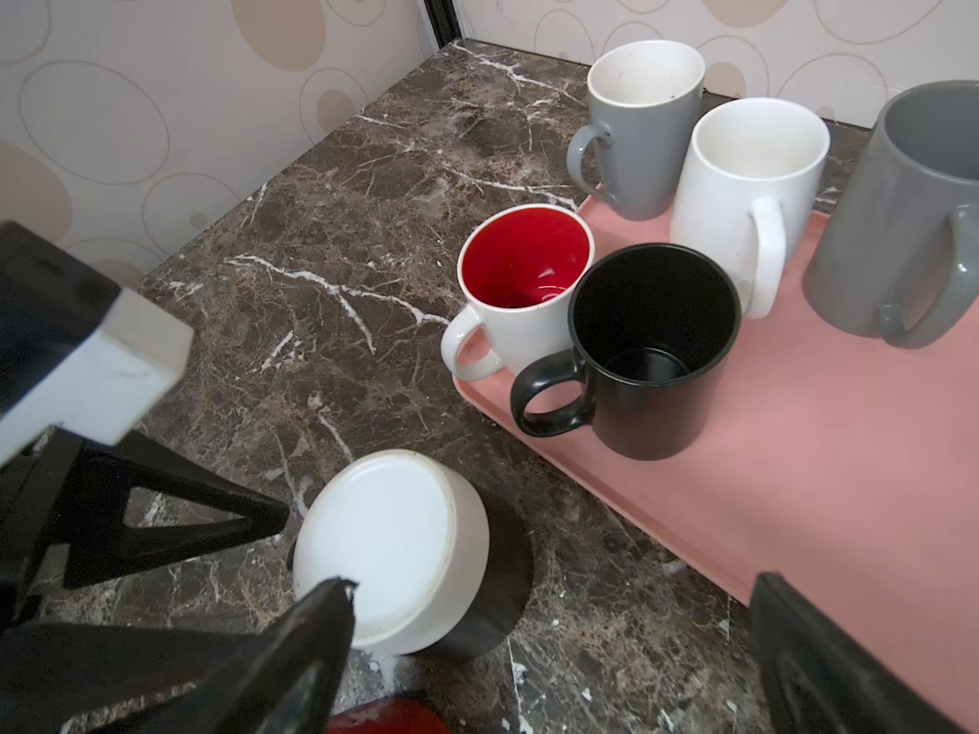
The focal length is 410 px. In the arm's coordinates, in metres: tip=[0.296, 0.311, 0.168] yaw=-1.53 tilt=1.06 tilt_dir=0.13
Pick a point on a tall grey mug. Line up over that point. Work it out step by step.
Tall grey mug: at (973, 146)
Going straight down, the gripper lands at: (593, 628)
Error right in the picture ≈ 0.225 m
Error up in the picture ≈ 0.200 m
Picture right, in the arm's axes = (cos(yaw), sin(yaw)) = (cos(-1.53), sin(-1.53)) = (0.041, -0.999)
Picture up, in the arm's axes = (-sin(yaw), cos(yaw)) = (0.999, 0.041)
Move = error right × picture right + error up × picture up = 0.225 × (0.041, -0.999) + 0.200 × (0.999, 0.041) = (0.209, -0.217) m
Target = tip + move = (0.296, 0.311) + (0.209, -0.217) = (0.505, 0.094) m
Length of the move = √(0.209² + (-0.217)²) = 0.301 m
Lined up before the move (within 0.02 m)? 0.301 ≥ 0.02, so no
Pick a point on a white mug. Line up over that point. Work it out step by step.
White mug: at (756, 154)
Going straight down, the gripper lands at: (593, 628)
Error right in the picture ≈ 0.138 m
Error up in the picture ≈ 0.261 m
Picture right, in the arm's axes = (cos(yaw), sin(yaw)) = (cos(-1.53), sin(-1.53)) = (0.041, -0.999)
Picture up, in the arm's axes = (-sin(yaw), cos(yaw)) = (0.999, 0.041)
Move = error right × picture right + error up × picture up = 0.138 × (0.041, -0.999) + 0.261 × (0.999, 0.041) = (0.266, -0.127) m
Target = tip + move = (0.296, 0.311) + (0.266, -0.127) = (0.562, 0.184) m
Length of the move = √(0.266² + (-0.127)²) = 0.295 m
Lined up before the move (within 0.02 m)? 0.295 ≥ 0.02, so no
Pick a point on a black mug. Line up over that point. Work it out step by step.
Black mug: at (655, 314)
Going straight down, the gripper lands at: (593, 628)
Error right in the picture ≈ 0.052 m
Error up in the picture ≈ 0.152 m
Picture right, in the arm's axes = (cos(yaw), sin(yaw)) = (cos(-1.53), sin(-1.53)) = (0.041, -0.999)
Picture up, in the arm's axes = (-sin(yaw), cos(yaw)) = (0.999, 0.041)
Move = error right × picture right + error up × picture up = 0.052 × (0.041, -0.999) + 0.152 × (0.999, 0.041) = (0.154, -0.046) m
Target = tip + move = (0.296, 0.311) + (0.154, -0.046) = (0.450, 0.265) m
Length of the move = √(0.154² + (-0.046)²) = 0.161 m
Lined up before the move (within 0.02 m)? 0.161 ≥ 0.02, so no
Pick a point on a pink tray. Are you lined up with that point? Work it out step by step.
Pink tray: at (927, 480)
Going straight down, the gripper lands at: (593, 628)
Error right in the picture ≈ 0.192 m
Error up in the picture ≈ 0.062 m
Picture right, in the arm's axes = (cos(yaw), sin(yaw)) = (cos(-1.53), sin(-1.53)) = (0.041, -0.999)
Picture up, in the arm's axes = (-sin(yaw), cos(yaw)) = (0.999, 0.041)
Move = error right × picture right + error up × picture up = 0.192 × (0.041, -0.999) + 0.062 × (0.999, 0.041) = (0.070, -0.189) m
Target = tip + move = (0.296, 0.311) + (0.070, -0.189) = (0.366, 0.122) m
Length of the move = √(0.070² + (-0.189)²) = 0.202 m
Lined up (within 0.02 m)? 0.202 ≥ 0.02, so no
